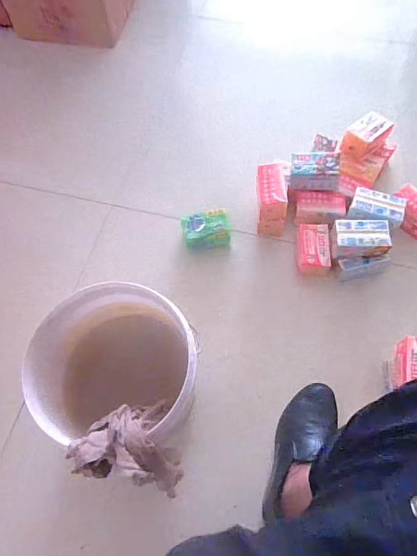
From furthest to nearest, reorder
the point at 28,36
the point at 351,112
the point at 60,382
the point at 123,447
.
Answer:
the point at 28,36
the point at 351,112
the point at 60,382
the point at 123,447

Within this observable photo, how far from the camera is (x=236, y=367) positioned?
902 millimetres

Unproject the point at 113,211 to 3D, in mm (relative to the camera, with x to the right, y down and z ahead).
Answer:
(-242, -168, 1010)

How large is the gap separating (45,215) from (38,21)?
2.181 feet

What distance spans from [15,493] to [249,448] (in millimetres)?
471

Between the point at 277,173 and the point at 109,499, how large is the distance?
0.753 meters

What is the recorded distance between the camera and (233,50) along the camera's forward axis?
4.239 feet

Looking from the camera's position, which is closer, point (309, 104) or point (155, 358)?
point (155, 358)

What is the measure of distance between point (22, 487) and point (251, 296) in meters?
0.620

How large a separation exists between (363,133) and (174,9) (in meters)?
0.980

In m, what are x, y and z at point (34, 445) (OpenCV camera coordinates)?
(-0.354, 0.340, 0.804)

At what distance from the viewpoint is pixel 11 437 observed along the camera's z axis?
0.808 meters

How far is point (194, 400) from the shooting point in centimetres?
83.3

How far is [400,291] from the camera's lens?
2.988 ft

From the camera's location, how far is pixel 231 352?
2.989 ft

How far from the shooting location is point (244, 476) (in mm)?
795

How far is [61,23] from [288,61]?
0.713 metres

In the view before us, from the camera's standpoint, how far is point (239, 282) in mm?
946

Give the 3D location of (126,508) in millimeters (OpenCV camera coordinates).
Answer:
(-155, 438, 751)

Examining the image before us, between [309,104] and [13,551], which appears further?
[309,104]

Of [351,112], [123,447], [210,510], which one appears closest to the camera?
[123,447]

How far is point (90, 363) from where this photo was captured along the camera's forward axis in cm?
72.3
